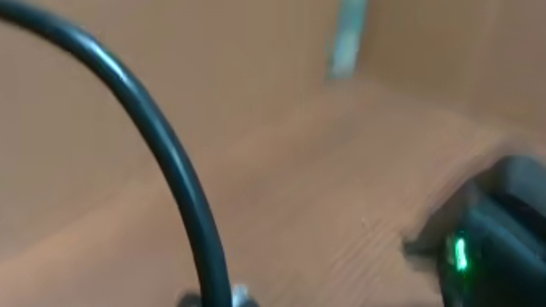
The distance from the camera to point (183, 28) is 61 cm.
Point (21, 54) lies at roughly 46 cm from the camera.
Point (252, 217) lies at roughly 66 cm from the camera.
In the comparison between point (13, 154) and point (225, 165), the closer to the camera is point (13, 154).
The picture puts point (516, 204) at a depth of 24 cm.
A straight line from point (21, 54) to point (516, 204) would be 42 cm long.
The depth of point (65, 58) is 50 cm.
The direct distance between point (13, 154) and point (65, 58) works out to 11 cm.
